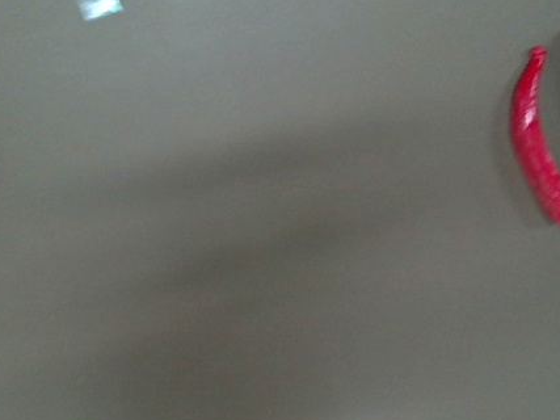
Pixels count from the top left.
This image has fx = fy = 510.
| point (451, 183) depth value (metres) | 0.46 |
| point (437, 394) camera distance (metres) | 0.52 |
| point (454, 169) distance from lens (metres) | 0.46 |
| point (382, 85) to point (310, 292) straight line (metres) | 0.20 |
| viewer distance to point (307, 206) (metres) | 0.46 |
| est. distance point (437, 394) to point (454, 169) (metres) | 0.24 |
